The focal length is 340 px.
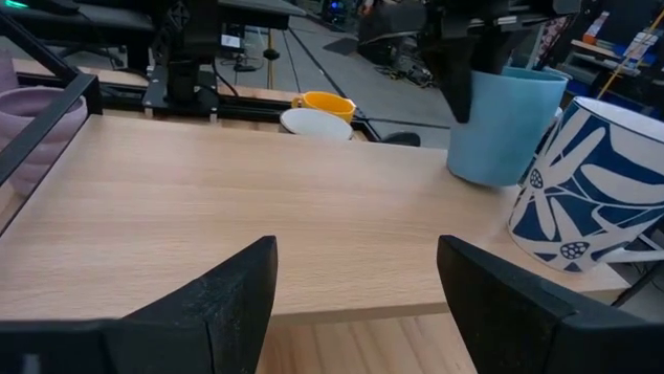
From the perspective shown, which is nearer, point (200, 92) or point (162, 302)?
point (162, 302)

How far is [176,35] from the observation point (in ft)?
1.70

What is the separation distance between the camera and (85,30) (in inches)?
29.22

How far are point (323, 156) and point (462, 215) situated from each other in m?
0.13

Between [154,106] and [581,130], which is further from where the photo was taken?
[154,106]

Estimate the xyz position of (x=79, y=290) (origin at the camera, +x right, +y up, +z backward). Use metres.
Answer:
(-0.119, -0.049, -0.156)

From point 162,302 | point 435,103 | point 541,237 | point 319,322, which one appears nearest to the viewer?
point 162,302

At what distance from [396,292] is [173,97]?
1.820 feet

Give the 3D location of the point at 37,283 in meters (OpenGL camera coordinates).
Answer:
(-0.136, -0.045, -0.153)

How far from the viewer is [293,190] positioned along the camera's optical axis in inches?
10.22

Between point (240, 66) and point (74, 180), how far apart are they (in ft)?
10.94

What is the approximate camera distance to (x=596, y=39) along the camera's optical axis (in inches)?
108.19

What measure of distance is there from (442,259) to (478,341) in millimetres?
26

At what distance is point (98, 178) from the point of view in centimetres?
21.9

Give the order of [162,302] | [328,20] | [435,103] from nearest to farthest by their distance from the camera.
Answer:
[162,302] → [435,103] → [328,20]

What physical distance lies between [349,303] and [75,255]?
0.14 metres

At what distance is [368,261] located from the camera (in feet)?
0.71

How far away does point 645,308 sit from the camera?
5.711 ft

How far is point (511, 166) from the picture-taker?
29.8cm

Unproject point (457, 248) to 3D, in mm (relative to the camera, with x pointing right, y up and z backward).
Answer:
(34, -17, -93)

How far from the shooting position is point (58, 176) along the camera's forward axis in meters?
0.21

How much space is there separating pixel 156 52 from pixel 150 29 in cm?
32.6
